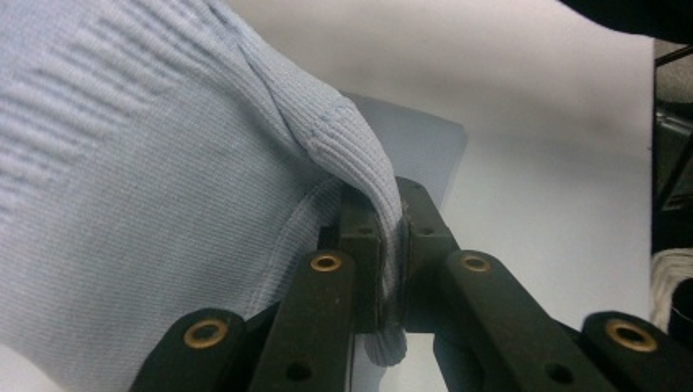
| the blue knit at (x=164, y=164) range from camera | 10.7 cm |
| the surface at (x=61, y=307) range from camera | 10.0 cm |
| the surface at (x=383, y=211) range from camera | 9.3 cm |
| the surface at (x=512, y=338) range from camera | 5.3 cm |
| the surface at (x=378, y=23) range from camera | 22.9 cm |
